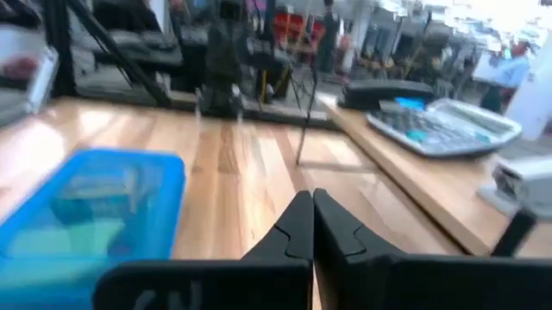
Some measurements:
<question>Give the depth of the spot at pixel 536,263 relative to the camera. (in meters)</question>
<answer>0.035</answer>
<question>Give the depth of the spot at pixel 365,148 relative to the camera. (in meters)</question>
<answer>0.314</answer>
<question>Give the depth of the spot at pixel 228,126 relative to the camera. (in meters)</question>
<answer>0.683</answer>
